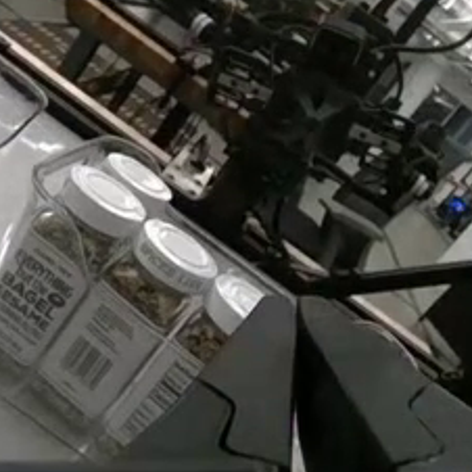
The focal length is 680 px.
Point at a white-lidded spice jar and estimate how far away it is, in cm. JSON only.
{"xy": [76, 230], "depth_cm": 33.6}
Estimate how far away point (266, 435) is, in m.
0.064
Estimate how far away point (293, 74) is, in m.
0.600
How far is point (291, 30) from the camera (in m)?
0.624
